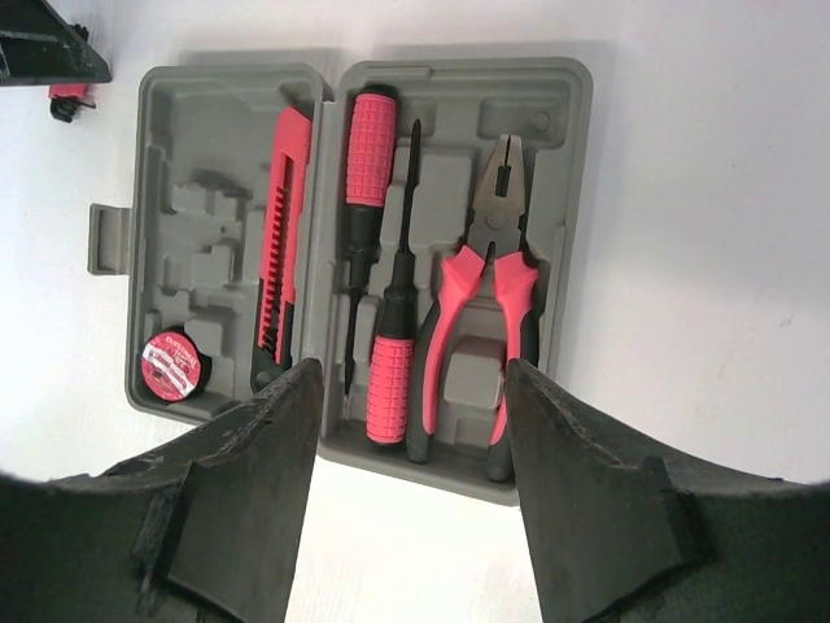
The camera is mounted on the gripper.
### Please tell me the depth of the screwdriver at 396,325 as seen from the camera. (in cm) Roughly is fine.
The camera is 25 centimetres from the screwdriver at 396,325.

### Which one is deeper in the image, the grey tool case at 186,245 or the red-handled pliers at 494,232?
The grey tool case, by depth.

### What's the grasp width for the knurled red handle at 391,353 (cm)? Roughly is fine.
About 2 centimetres.

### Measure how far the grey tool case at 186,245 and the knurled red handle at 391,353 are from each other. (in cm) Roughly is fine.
About 15 centimetres, straight-line.

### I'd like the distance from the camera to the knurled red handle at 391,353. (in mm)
Maybe 249 millimetres.

